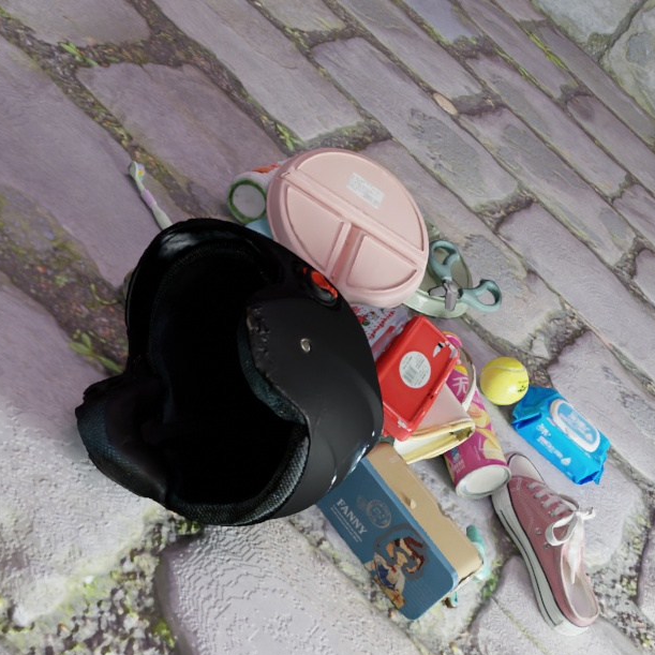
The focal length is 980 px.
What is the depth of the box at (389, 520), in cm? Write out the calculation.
Opposite edges: (349, 472), (450, 594)
Physical size ≈ 15.9 cm
Apparent size = √((450 − 349)² + (594 − 472)²) = 158 px
Distance = focal length × physical size / apparent size = 980 × 15.9 / 158 = 98.6 cm
